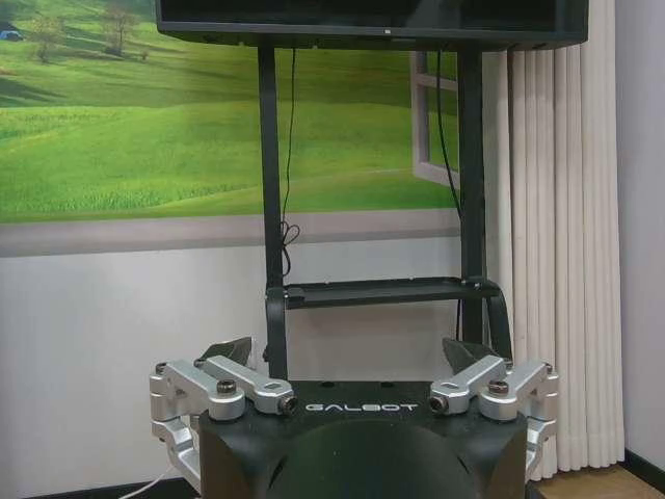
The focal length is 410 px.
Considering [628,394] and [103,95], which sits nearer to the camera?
[103,95]

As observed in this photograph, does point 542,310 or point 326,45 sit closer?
point 326,45

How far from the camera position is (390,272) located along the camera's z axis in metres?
1.165

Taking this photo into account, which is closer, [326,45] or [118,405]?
[326,45]

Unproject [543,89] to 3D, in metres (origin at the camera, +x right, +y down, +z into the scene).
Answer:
(0.564, -0.431, 1.054)

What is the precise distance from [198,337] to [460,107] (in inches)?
36.23

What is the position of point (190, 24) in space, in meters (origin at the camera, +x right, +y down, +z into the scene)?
(-0.281, -0.467, 0.816)

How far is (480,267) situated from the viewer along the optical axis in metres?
1.052

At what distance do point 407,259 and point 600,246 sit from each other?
1.704 feet

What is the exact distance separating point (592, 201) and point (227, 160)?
3.243 feet

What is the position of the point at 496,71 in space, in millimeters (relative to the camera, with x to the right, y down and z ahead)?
(437, -478, 1053)

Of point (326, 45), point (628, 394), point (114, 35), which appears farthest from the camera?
point (628, 394)

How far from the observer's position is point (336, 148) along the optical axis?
1115mm

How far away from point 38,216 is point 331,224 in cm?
74.3

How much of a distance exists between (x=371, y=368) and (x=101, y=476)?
30.78 inches

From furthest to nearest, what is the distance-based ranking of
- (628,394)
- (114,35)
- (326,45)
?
(628,394)
(114,35)
(326,45)

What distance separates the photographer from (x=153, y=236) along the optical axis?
3.449ft

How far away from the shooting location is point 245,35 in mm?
849

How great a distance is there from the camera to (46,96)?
98.6 centimetres

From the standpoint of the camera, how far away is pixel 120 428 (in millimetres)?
1071

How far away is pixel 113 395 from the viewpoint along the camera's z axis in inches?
41.86

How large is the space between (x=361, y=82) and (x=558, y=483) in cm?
123.2

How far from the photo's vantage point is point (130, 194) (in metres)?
1.035
